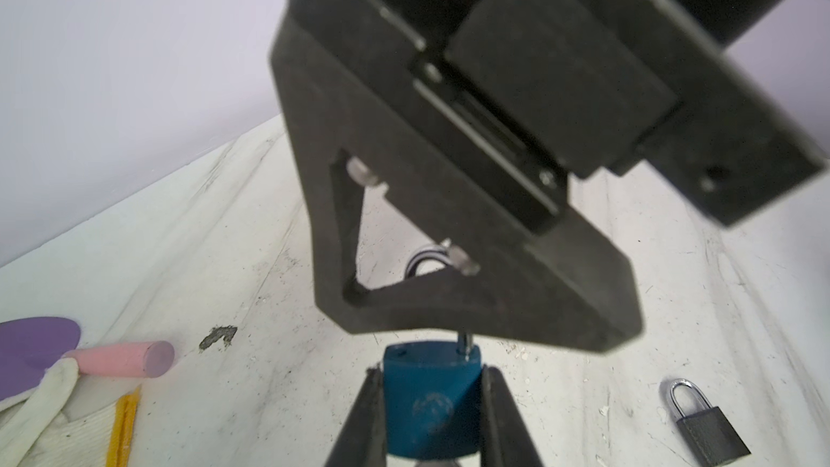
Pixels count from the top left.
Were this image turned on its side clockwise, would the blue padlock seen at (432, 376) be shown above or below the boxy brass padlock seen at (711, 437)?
above
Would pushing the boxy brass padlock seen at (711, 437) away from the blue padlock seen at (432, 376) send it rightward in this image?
yes
